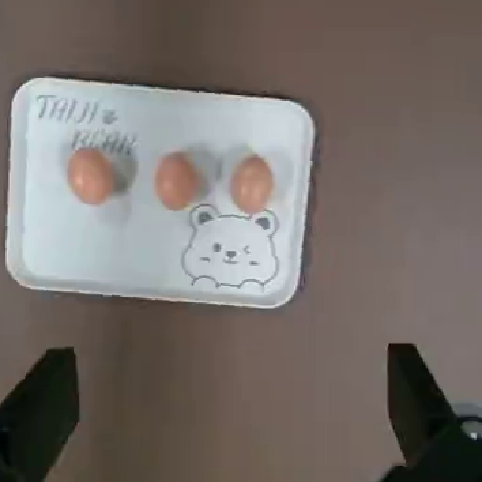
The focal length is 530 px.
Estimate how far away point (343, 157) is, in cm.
56.0
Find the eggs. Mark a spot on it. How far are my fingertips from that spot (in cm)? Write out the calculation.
Where the fingertips would meet: pixel (237, 347), depth ≈ 15.6 cm
Eggs: pixel (177, 180), depth ≈ 52.4 cm
Forward = object depth − fingertip depth = 52.4 − 15.6 = 36.8 cm
Right of the fingertips ≈ -7.9 cm
Down from the fingertips ≈ -3.7 cm
Straight-line distance = √(forward² + right² + down²) = √(36.8² + (-7.9)² + (-3.7)²) = 37.8 cm
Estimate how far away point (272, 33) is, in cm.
54.6
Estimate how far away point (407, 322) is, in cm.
57.9
